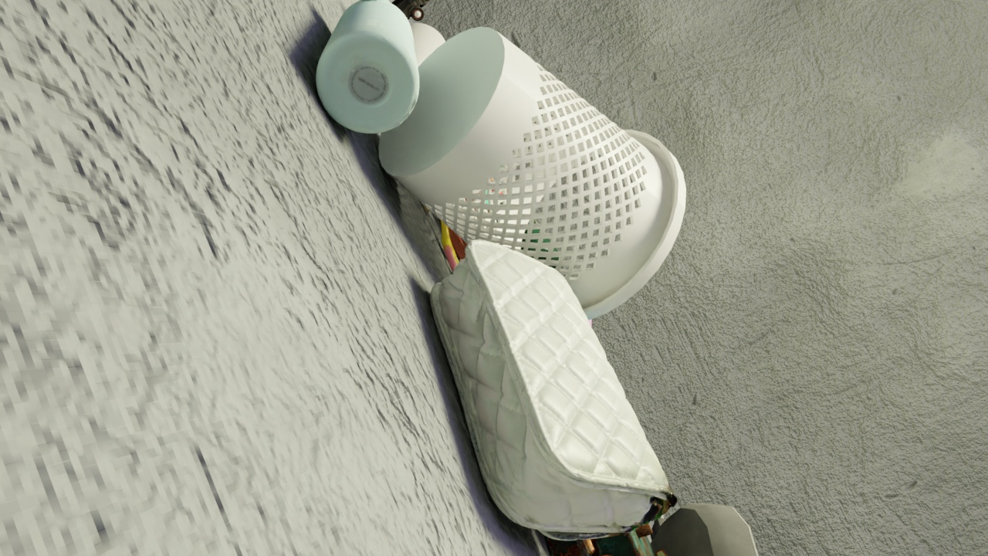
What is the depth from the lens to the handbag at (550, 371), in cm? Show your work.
Edge pixels: (473, 241), (619, 534)
Physical size across the line of sight ≈ 22.1 cm
Apparent size = √((619 − 473)² + (534 − 241)²) = 327 px
Focal length ≈ 710 px
Distance from the camera = focal length × physical size / apparent size = 710 × 22.1 / 327 = 48.0 cm
